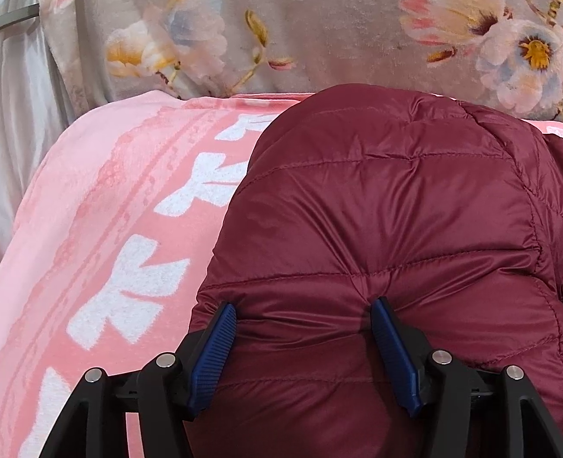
At which pixel can you see the grey floral cloth, and how far away, in cm?
Answer: column 326, row 23, 30.3 cm
For this image, determine the depth of the point at column 159, row 172. Use cm. Digits only.
Answer: 30.8
Locate a pink blanket and estimate the distance from the camera (cm).
Answer: column 101, row 218, 26.4 cm
please estimate depth for the point at column 400, row 208
Use cm. Digits only.
Answer: 11.3
For the point at column 271, row 189 and the maroon quilted jacket at column 391, row 218, which is farther from the camera?
Answer: point at column 271, row 189
